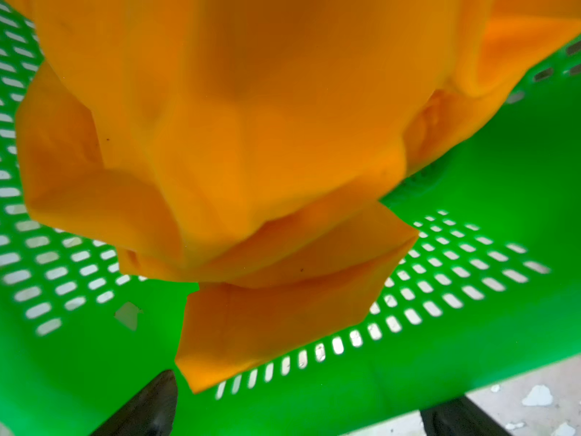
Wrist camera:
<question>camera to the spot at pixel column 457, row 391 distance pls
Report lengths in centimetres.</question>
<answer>7.6 centimetres, roughly.</answer>
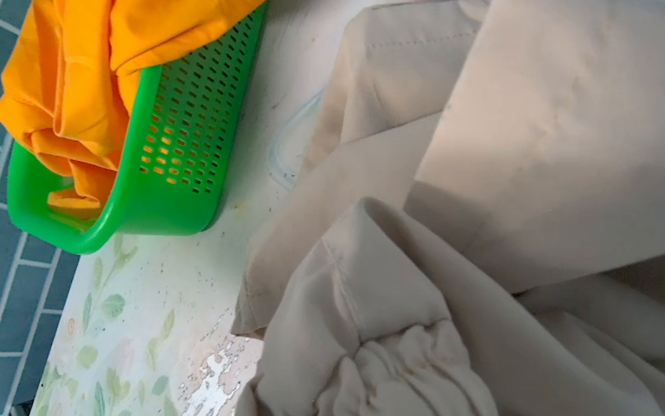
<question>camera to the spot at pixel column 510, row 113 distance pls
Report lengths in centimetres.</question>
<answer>10.2 centimetres, roughly.</answer>
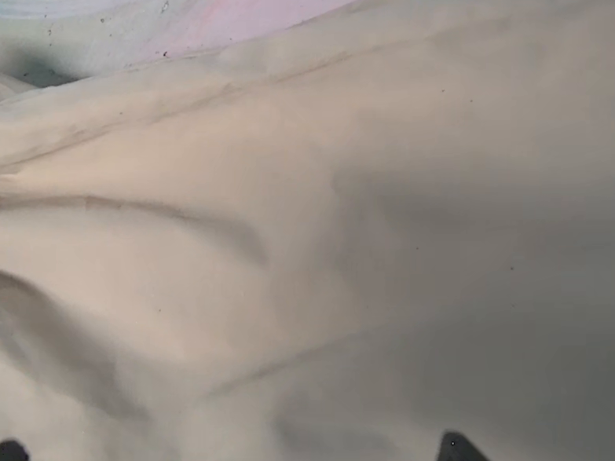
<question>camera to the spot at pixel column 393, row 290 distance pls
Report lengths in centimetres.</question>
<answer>25.2 centimetres, roughly.</answer>
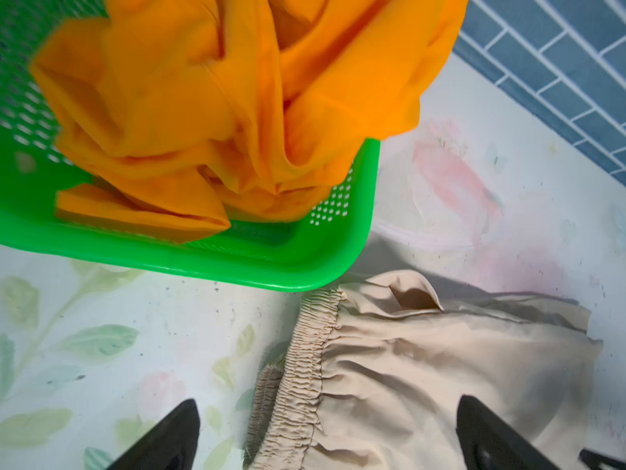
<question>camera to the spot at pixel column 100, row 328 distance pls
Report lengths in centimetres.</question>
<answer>23.1 centimetres, roughly.</answer>
